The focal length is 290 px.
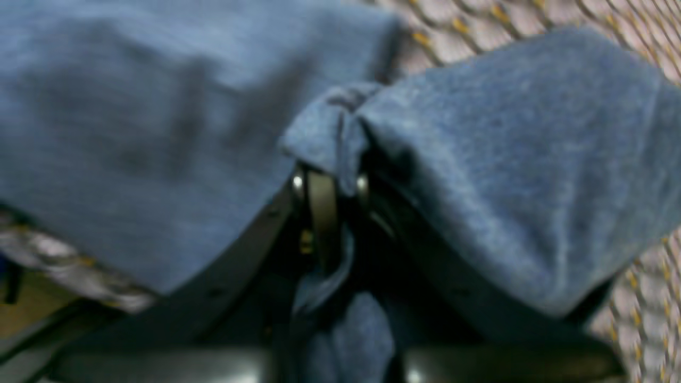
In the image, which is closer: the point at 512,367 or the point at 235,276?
the point at 512,367

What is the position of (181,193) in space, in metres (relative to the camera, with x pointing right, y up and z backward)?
(-0.079, -0.001, -0.144)

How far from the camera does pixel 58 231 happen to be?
0.448ft

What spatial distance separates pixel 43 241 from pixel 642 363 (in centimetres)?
39.3

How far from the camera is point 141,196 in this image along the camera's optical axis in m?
0.141

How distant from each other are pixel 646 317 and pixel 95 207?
361 millimetres

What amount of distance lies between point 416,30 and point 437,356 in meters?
0.193

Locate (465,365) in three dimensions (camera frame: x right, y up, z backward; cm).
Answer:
(1.6, -2.2, -3.8)

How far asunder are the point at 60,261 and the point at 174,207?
0.063 metres

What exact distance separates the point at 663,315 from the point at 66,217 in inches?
15.24

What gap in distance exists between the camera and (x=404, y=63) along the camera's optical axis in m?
0.181

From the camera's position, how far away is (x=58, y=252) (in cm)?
14.2

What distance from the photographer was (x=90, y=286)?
0.143 m

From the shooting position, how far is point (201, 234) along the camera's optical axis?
0.145m

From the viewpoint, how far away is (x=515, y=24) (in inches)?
7.50

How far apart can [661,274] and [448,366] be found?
286mm

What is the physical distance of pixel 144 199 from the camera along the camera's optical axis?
0.463ft

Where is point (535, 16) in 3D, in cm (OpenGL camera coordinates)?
(12.9, 11.6, -19.2)

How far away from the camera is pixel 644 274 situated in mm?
210
